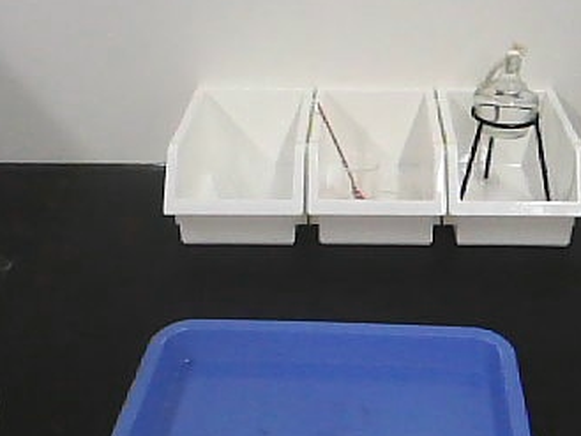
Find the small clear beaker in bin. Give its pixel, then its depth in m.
(347, 179), 1.114 m
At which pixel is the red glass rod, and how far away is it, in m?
(343, 156), 1.144 m
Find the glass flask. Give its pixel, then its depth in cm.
(507, 101), 101.8 cm
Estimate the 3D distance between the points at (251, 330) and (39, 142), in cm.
53.3
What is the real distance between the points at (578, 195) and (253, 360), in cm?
40.1
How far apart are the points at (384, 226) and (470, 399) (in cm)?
26.2
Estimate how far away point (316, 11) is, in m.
1.100
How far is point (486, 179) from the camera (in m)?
1.136
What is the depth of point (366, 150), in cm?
116.1
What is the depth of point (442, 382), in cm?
78.9
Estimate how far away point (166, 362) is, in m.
0.784
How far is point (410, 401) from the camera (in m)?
0.769
